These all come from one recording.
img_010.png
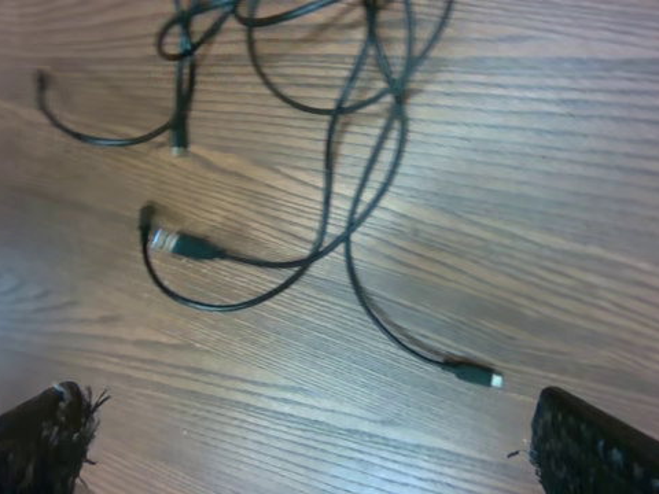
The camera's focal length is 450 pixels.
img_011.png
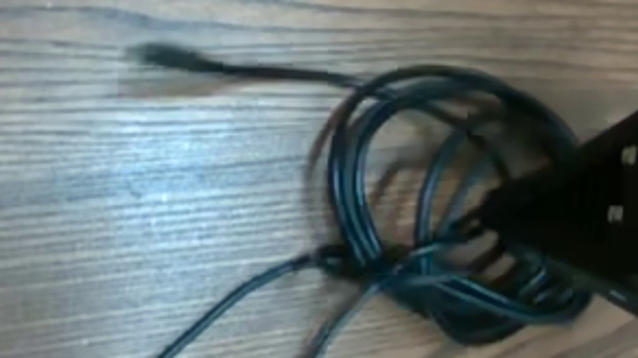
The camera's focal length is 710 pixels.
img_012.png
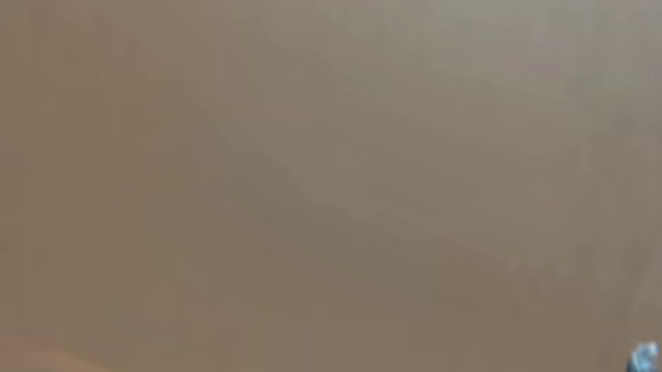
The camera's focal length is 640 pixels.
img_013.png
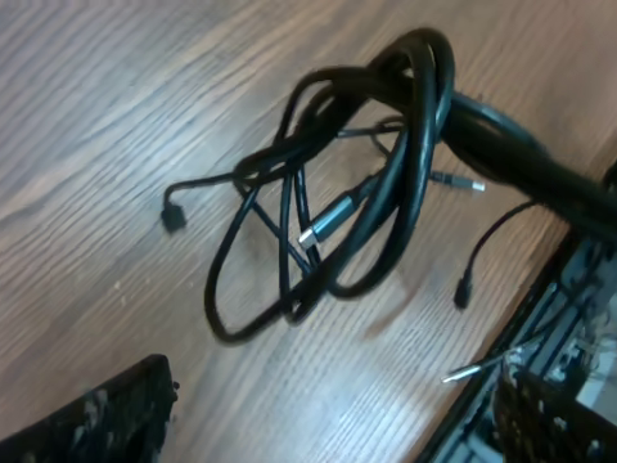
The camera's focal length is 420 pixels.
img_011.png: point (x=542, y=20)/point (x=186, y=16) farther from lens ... point (x=542, y=20)
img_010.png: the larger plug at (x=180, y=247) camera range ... 36.9 cm
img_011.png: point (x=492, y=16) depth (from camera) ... 35.0 cm
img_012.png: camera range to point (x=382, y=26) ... 64.6 cm
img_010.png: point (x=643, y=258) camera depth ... 28.2 cm
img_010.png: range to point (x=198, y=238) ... 36.4 cm
